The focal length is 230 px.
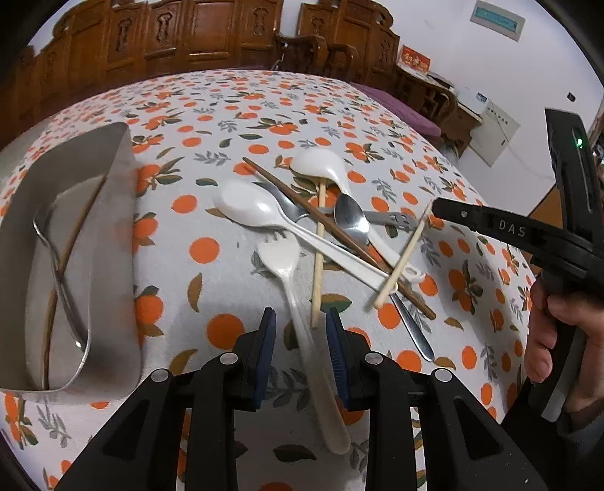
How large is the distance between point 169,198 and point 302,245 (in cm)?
11.5

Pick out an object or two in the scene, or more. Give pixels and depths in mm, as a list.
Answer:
- tablecloth (211,211): 166 mm
- steel tray (113,211): 98 mm

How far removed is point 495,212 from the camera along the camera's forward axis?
95 millimetres

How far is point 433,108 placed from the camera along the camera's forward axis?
0.940 metres

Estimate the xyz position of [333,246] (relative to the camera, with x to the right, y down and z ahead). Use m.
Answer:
(0.023, -0.008, 0.164)

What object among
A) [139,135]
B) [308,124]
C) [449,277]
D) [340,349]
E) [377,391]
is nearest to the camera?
[377,391]

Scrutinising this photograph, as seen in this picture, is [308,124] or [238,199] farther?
[308,124]

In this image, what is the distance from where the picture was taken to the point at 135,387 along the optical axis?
0.285 ft

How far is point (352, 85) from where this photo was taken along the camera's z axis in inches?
38.36

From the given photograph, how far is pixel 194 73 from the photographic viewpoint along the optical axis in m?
0.397

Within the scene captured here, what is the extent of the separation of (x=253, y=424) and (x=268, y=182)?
0.182 m

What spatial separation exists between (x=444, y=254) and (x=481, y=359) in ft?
0.359

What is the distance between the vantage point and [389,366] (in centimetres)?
7.3

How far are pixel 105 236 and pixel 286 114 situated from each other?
0.992 ft

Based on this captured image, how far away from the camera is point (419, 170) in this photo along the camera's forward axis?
29.5 cm

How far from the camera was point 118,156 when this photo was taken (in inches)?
4.28

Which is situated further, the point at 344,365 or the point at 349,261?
the point at 349,261

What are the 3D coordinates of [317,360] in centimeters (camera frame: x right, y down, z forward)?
(0.9, 5.8, 12.0)
